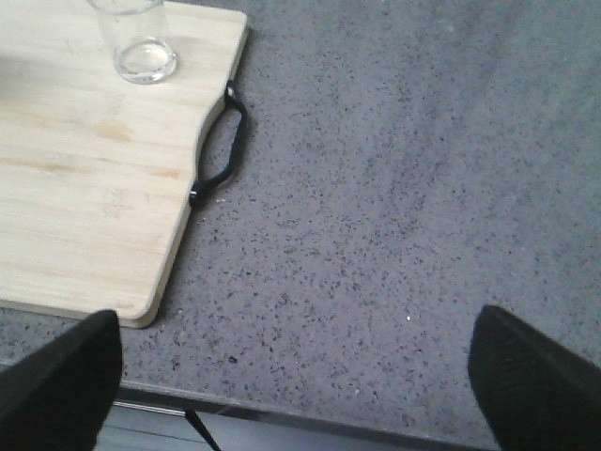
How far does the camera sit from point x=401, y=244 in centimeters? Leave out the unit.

29.4

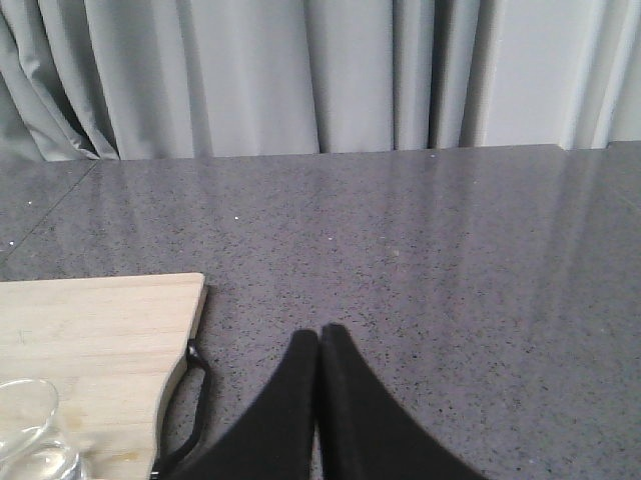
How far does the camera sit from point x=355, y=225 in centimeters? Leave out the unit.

53.8

